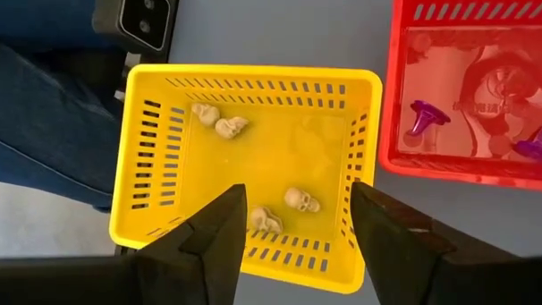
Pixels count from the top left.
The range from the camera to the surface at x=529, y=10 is 16.8 cm.
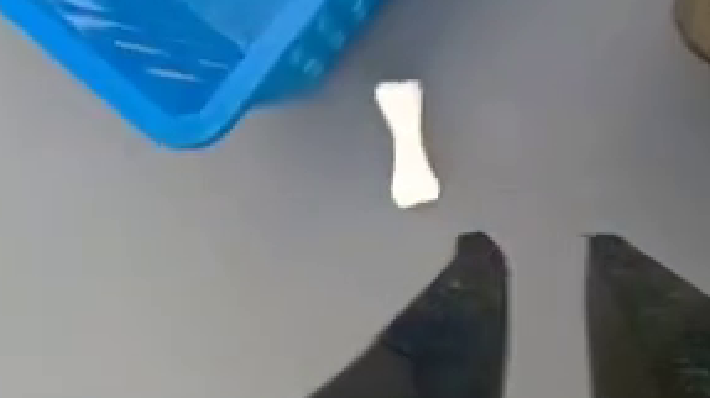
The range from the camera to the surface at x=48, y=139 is 17.7 cm.
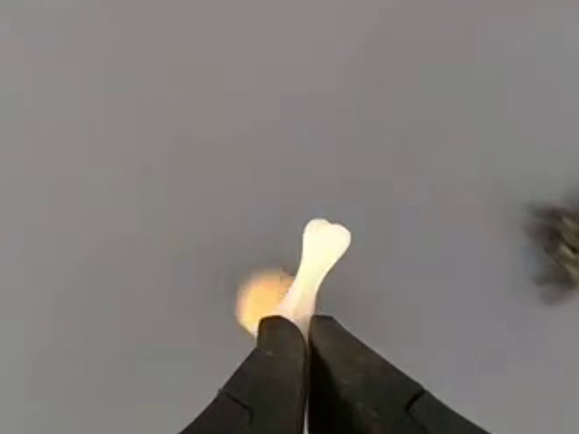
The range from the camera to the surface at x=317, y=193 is 14.4 cm.
